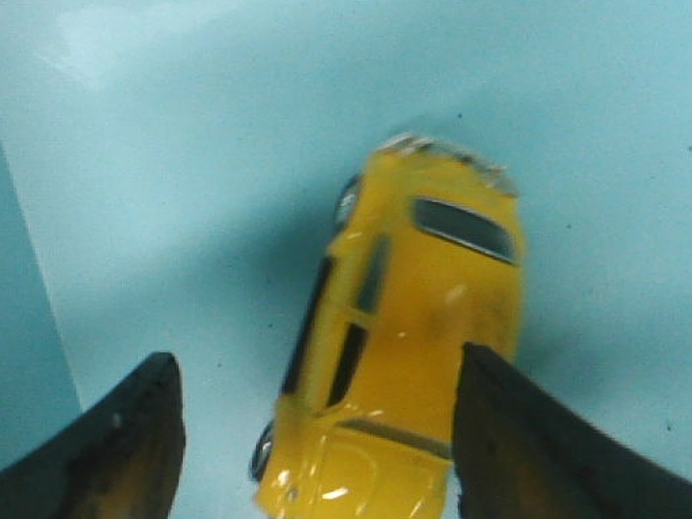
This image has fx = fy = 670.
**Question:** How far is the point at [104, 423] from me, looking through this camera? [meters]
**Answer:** The distance from the camera to the point at [104, 423] is 0.085 m.

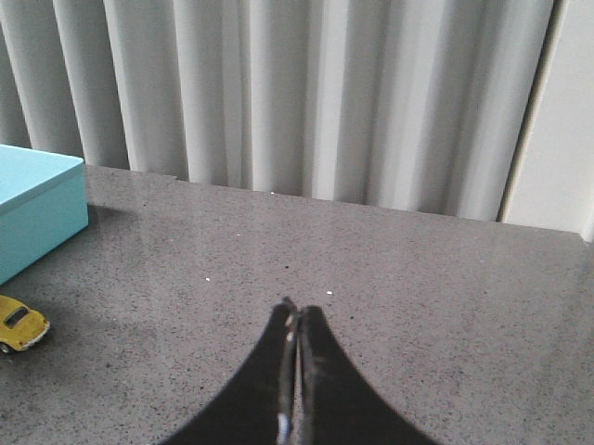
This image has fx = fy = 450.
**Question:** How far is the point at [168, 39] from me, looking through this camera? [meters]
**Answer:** The distance from the camera to the point at [168, 39] is 0.746 m.

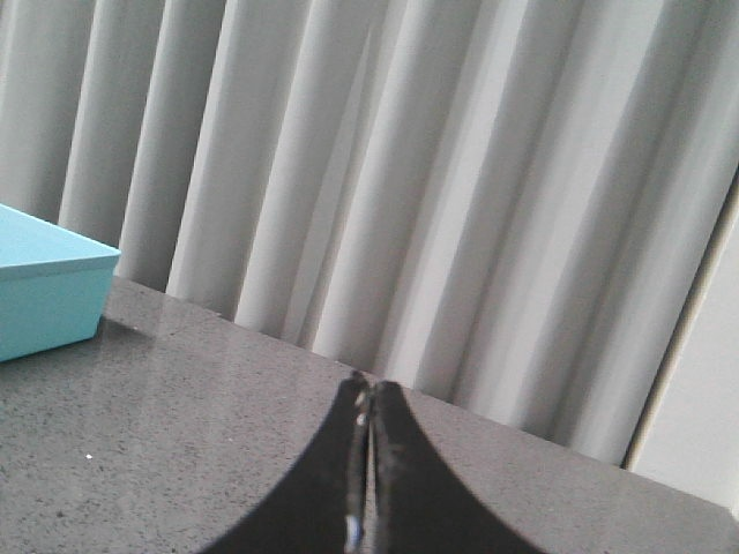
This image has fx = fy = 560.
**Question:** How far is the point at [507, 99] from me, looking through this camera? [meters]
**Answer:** The distance from the camera to the point at [507, 99] is 0.660 m.

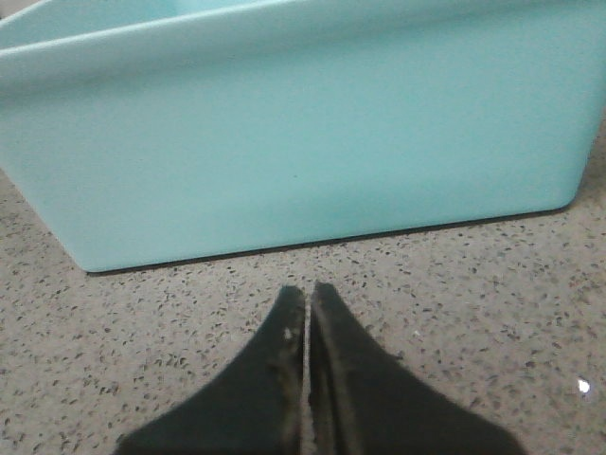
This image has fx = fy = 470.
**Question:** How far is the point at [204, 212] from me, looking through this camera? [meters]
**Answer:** The distance from the camera to the point at [204, 212] is 0.190 m.

